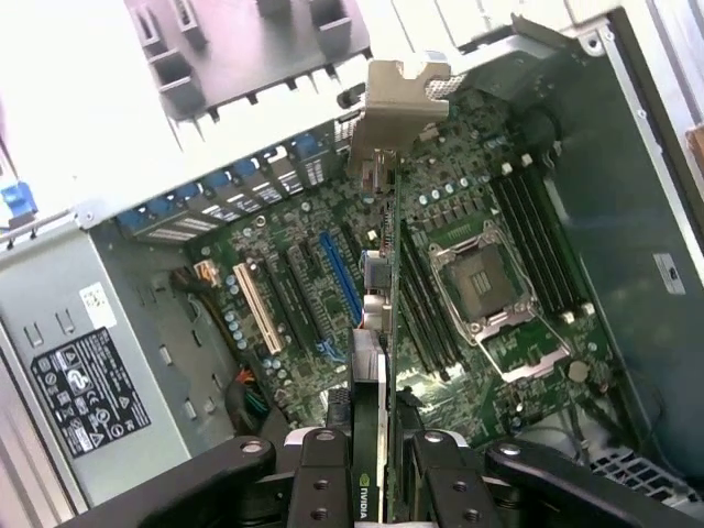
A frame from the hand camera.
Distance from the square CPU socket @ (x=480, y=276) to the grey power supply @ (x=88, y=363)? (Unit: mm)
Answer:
317 mm
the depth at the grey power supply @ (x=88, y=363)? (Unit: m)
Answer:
0.252 m
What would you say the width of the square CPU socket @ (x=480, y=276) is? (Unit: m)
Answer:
0.047 m
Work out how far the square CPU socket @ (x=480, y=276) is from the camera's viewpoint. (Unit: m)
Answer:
0.403 m
